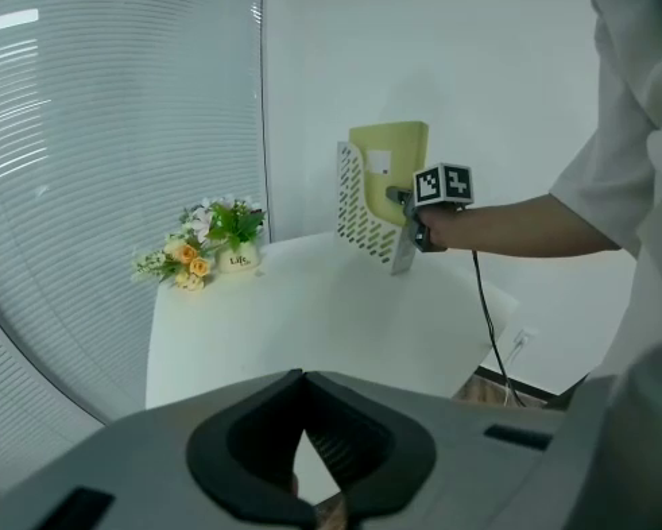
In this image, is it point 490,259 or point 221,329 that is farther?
point 490,259

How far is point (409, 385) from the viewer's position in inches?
10.46

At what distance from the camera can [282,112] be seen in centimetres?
77.6

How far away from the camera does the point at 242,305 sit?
14.98 inches

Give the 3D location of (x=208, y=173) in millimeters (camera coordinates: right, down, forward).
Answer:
(-447, -350, 643)

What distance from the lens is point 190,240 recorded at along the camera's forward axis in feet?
1.291

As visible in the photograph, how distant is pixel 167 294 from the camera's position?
0.382 meters

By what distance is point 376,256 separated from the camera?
55.2 cm

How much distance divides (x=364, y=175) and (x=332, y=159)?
0.512 m

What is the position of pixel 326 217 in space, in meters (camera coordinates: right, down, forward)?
(-0.019, -0.246, 1.046)

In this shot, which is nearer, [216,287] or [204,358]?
[204,358]

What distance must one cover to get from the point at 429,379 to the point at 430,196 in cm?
29.9

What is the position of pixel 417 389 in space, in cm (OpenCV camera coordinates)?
(12.9, 17.7, 25.9)

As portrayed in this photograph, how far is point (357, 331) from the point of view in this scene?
13.82 inches

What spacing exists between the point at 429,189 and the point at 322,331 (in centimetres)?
31.0

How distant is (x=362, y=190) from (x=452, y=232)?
28.2 cm

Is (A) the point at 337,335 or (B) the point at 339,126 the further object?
(B) the point at 339,126

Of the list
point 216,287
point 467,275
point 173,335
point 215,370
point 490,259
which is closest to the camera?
point 215,370

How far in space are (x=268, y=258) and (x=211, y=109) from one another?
0.597 meters

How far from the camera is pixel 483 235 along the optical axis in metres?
0.299

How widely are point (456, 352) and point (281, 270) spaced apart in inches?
16.53

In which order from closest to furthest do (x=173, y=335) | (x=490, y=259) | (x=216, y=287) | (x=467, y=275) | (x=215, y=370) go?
(x=215, y=370), (x=173, y=335), (x=216, y=287), (x=467, y=275), (x=490, y=259)

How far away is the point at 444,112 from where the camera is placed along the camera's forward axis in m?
0.659
